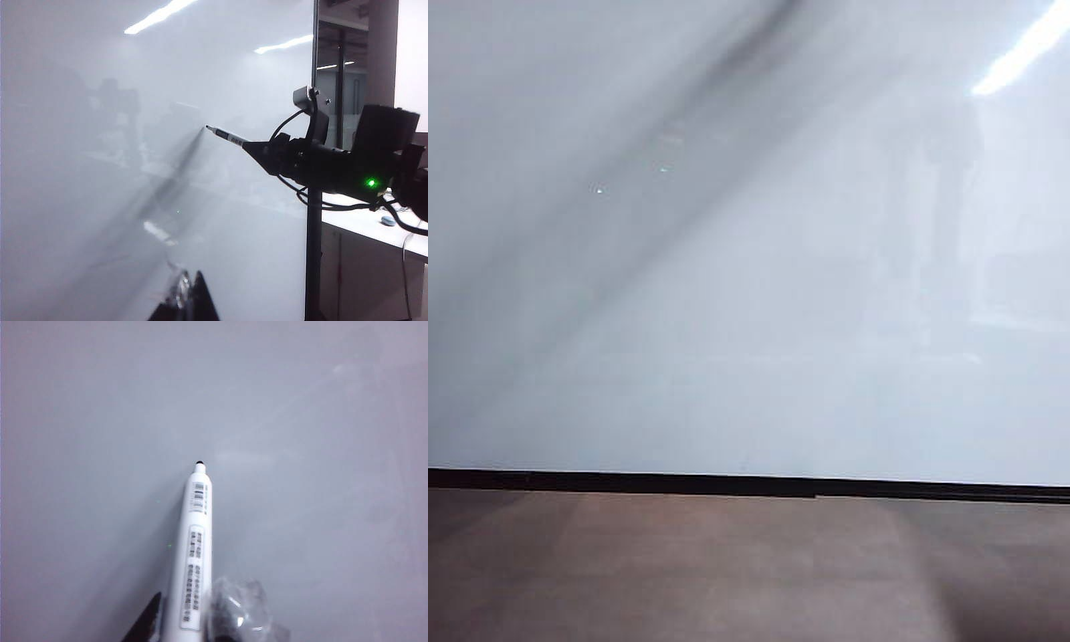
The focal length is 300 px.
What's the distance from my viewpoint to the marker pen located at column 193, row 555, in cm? 11.4
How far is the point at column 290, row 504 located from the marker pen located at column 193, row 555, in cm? 7.8
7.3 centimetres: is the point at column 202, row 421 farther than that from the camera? Yes.
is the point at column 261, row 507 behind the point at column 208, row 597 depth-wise Yes.
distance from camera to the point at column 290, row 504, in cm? 17.1
